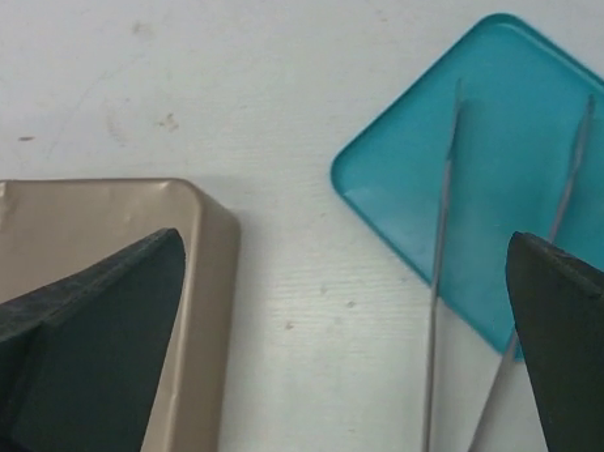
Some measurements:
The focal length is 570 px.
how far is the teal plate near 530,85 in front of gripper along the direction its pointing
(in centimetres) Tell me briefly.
The teal plate near 530,85: 22.3 cm.
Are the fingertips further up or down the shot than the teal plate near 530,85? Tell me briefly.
The fingertips are further down in the shot.
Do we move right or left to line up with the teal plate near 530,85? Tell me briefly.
Right, judging by the image.
